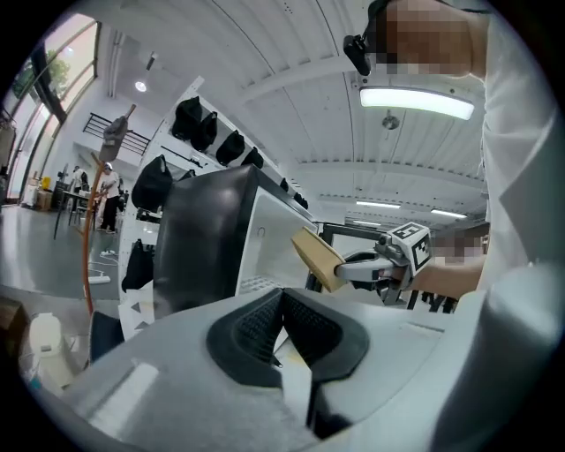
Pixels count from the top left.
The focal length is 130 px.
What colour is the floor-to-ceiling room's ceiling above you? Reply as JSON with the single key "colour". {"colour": "white"}
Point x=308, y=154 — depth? It's roughly 260.0 centimeters from the lens.
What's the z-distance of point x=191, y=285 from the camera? I'd say 18.1 centimeters.
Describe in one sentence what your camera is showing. A fisheye view of a bright indoor workspace shows black gripper jaws in front, a dark open box-like appliance with a pale interior, and a person at the right using a hand-held gripper with a black-and-white marker to hold a tan object, with black bags hanging on a wall and other people in the background.
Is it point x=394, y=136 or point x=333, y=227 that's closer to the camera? Point x=333, y=227 is nearer.
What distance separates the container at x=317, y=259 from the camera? The depth is 25.4 centimeters.
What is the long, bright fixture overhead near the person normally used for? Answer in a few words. Lighting the room
